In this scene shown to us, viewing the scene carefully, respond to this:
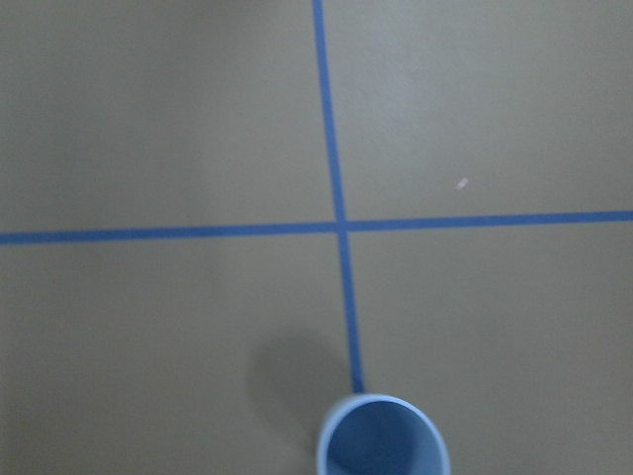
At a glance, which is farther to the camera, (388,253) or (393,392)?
(388,253)

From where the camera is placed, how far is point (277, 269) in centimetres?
40.3

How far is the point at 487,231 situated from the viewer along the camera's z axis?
42.8 centimetres

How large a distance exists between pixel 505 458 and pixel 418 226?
210mm

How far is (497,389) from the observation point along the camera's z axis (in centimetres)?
39.6

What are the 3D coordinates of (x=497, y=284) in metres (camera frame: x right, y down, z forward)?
(0.163, 0.040, 0.417)

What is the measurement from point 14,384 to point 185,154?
0.234 metres

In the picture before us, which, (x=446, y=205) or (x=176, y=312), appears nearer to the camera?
(x=176, y=312)

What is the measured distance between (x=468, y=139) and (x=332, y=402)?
277 mm

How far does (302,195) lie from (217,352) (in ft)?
0.512

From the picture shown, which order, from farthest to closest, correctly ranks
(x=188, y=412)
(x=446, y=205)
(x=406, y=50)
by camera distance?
(x=406, y=50) > (x=446, y=205) > (x=188, y=412)

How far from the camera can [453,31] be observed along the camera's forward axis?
47.4 cm

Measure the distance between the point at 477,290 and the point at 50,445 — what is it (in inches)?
14.75

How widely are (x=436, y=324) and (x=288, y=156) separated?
202 mm

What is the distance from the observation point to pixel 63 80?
1.394 feet

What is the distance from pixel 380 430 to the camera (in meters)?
0.378

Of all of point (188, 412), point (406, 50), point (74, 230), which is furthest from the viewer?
point (406, 50)

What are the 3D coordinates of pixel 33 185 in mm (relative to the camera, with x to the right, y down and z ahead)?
(-248, -48, 401)

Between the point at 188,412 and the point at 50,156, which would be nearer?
the point at 188,412

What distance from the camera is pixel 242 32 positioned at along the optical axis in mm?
452

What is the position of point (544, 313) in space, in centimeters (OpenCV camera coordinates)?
(20.5, 6.6, 41.5)

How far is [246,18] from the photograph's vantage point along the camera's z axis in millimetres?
456

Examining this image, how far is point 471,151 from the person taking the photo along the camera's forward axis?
44.5 centimetres
